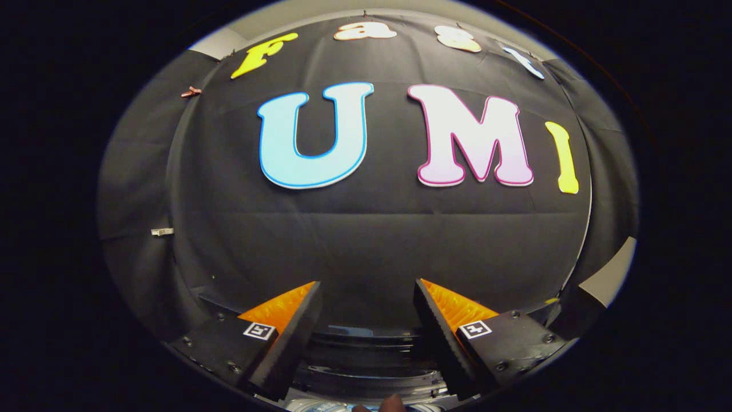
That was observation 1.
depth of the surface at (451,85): 37.3 centimetres
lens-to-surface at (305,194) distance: 43.6 centimetres
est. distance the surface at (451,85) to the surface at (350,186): 44.5 centimetres
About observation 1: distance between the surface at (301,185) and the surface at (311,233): 13.9 centimetres
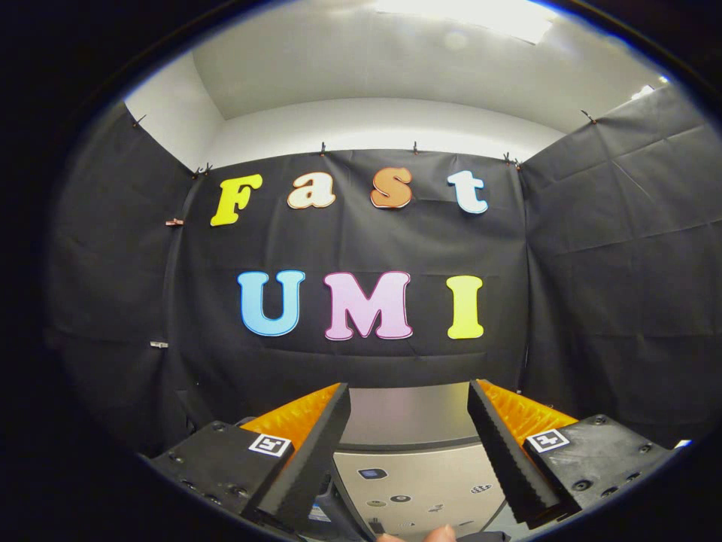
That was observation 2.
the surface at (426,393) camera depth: 50.2 centimetres
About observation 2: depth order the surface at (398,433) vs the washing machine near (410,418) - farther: the washing machine near (410,418)
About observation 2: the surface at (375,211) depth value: 110.9 centimetres
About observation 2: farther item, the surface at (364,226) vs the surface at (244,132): the surface at (244,132)
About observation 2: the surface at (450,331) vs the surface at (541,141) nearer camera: the surface at (450,331)
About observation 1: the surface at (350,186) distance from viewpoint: 42.8 centimetres
